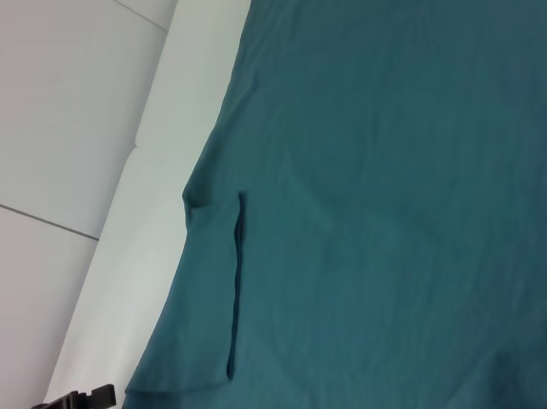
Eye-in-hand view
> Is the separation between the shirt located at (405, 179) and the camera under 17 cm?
Nope.
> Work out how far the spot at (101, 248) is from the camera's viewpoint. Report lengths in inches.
It's about 34.1 in away.
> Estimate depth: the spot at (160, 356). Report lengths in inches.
Looks like 22.4 in.
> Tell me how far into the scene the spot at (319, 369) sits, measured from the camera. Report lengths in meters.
Around 0.405 m.
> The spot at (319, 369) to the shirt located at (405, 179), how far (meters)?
~0.146 m
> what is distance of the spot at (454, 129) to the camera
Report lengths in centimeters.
Its depth is about 38.6 cm.
